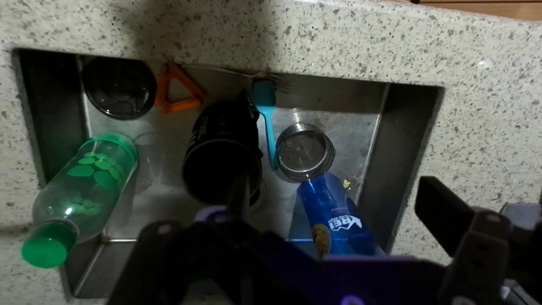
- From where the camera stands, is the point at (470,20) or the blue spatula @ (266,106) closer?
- The point at (470,20) is closer.
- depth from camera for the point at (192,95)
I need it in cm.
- Around 52.2 centimeters.
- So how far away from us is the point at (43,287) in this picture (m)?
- Somewhere near 0.462 meters.
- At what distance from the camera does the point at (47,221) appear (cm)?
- About 33.7 centimeters from the camera.
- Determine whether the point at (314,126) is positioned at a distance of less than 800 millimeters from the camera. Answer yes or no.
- Yes.
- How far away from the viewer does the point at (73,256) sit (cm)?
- I'd estimate 50.2 centimeters.
